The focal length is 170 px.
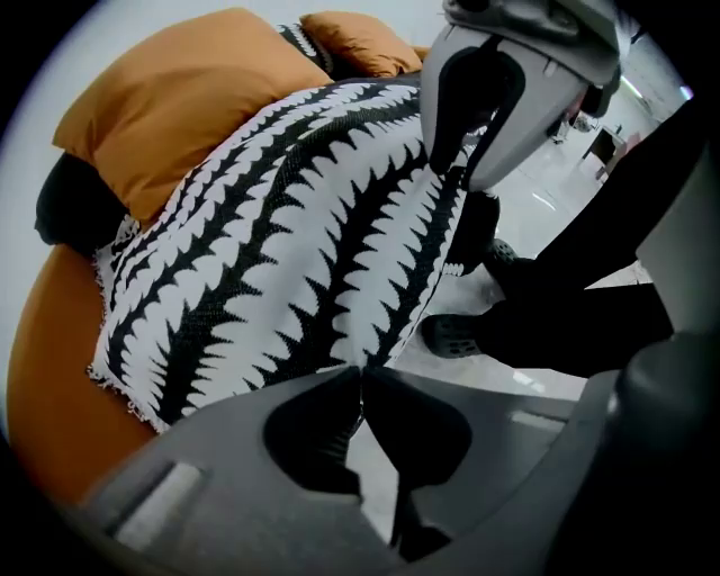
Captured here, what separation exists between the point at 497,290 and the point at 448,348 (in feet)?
0.979

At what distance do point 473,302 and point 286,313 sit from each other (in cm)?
57.5

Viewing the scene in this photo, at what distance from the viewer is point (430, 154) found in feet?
0.337

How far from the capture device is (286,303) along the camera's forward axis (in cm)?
11.5

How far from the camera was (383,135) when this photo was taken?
0.343 ft

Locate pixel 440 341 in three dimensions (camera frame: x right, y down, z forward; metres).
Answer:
(0.218, 0.153, 0.431)

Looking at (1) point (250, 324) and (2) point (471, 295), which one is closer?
(1) point (250, 324)

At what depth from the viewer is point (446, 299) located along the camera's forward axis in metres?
0.501

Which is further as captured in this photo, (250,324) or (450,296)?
(450,296)

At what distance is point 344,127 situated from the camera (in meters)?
0.094

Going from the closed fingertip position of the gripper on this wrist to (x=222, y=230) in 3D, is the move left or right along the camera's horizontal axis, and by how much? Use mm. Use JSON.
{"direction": "left", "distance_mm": 126}

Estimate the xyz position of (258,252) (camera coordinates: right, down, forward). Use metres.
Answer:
(-0.076, -0.025, 0.114)

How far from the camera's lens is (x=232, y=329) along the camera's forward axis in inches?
4.33

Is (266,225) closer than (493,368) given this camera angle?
Yes

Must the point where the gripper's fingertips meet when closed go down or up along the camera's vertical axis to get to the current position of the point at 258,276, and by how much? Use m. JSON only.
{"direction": "up", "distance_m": 0.061}

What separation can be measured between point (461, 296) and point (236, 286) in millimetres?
579

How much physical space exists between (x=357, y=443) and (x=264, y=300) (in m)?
0.523

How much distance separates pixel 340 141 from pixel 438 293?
1.635ft

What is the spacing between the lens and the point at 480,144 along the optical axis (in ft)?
0.241

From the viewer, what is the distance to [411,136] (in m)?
0.112

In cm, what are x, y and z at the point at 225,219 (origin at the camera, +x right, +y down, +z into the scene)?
(-11.7, -5.7, 11.9)

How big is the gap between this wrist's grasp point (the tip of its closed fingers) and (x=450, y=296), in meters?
0.483

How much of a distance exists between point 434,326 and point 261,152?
1.652 ft

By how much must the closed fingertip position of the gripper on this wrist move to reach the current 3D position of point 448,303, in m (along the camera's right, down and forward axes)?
(0.266, 0.001, 0.389)

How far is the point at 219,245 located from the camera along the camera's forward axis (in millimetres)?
115
